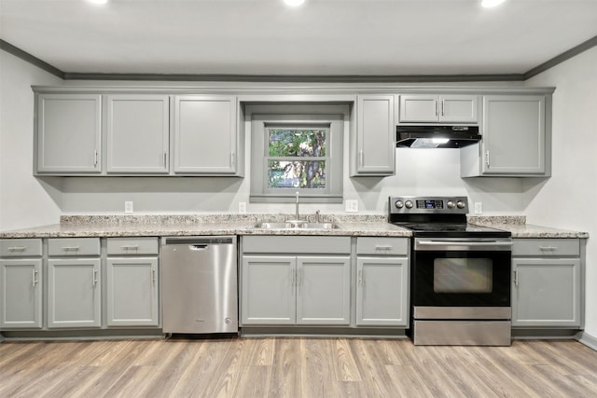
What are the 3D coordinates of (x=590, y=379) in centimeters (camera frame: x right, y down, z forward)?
(189, 118, 212)

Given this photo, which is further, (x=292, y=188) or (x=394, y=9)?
(x=292, y=188)

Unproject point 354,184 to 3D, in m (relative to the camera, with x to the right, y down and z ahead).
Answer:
(0.57, -0.15, 3.33)

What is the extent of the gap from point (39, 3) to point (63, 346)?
8.07ft

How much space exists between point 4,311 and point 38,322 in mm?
271

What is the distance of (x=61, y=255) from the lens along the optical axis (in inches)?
101

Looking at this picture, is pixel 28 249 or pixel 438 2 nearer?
pixel 438 2

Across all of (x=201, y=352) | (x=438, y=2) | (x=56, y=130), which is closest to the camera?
(x=438, y=2)

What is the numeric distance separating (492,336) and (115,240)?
10.1 ft

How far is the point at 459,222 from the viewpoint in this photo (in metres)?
3.22

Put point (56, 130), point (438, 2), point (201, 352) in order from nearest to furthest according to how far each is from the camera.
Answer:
1. point (438, 2)
2. point (201, 352)
3. point (56, 130)

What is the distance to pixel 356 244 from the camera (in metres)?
2.67

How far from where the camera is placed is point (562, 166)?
9.38 ft

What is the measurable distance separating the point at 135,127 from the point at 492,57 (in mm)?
3226

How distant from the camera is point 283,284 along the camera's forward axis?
2.67 m

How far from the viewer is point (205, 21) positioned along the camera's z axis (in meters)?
2.31

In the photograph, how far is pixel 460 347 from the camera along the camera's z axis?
2559mm

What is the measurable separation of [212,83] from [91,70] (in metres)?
1.14

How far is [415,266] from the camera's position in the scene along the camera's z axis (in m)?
2.58

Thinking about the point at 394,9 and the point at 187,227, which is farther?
the point at 187,227

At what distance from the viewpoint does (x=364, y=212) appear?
10.9 feet

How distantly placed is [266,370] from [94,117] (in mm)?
2587

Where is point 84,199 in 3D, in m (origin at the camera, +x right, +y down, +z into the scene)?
(-2.12, 0.01, 3.24)
